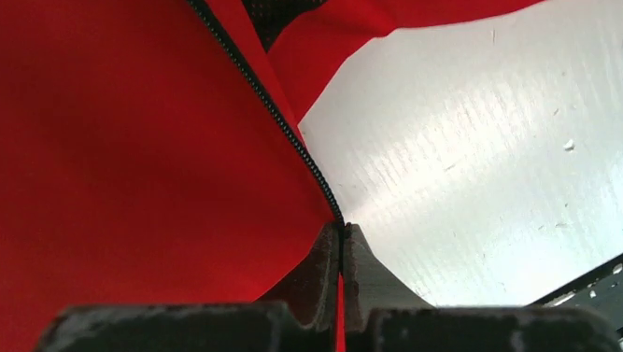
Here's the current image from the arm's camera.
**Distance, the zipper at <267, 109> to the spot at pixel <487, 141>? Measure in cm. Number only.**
9.3

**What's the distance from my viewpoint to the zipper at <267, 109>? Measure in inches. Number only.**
5.4

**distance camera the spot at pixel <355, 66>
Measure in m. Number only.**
0.152

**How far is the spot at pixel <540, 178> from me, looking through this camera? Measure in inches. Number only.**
6.8

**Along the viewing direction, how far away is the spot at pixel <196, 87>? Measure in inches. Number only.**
5.6

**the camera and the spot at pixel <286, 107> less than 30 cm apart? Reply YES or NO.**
YES.

